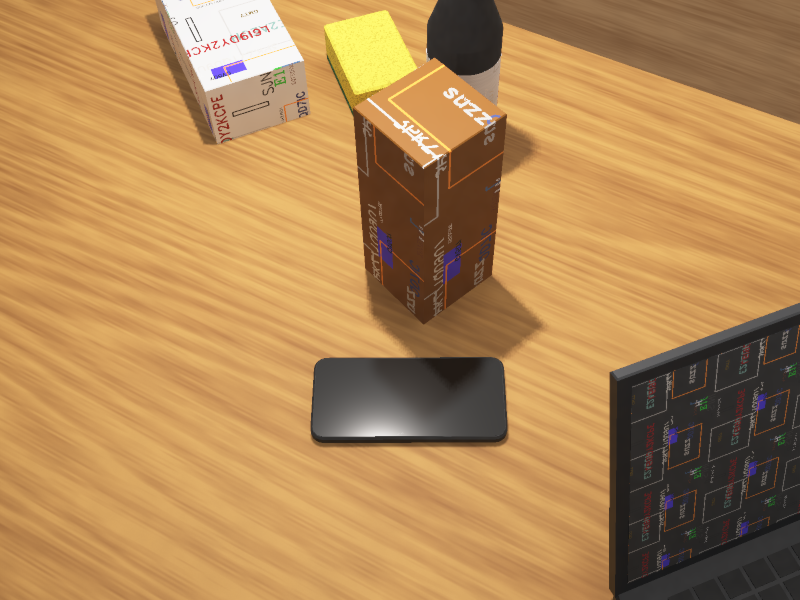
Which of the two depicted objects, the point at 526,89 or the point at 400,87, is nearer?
the point at 400,87

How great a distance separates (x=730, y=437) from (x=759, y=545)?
12.1 centimetres

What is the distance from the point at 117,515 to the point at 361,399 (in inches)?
7.58

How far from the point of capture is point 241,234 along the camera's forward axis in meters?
0.870

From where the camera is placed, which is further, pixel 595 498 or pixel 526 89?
pixel 526 89

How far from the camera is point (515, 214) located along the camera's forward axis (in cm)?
87.7

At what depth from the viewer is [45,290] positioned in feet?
2.759

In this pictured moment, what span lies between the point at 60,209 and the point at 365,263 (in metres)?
0.274

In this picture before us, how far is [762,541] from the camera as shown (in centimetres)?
69.7

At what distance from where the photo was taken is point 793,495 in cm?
68.3

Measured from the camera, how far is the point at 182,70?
38.73 inches

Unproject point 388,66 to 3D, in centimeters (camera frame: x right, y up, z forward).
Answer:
(-1.0, 20.9, 92.3)

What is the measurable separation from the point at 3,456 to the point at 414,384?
307 millimetres

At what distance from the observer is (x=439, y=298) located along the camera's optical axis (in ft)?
2.634

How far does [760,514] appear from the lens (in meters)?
0.683

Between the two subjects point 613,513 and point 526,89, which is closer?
point 613,513

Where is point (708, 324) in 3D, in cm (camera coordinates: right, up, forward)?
(24.3, -1.9, 81.1)
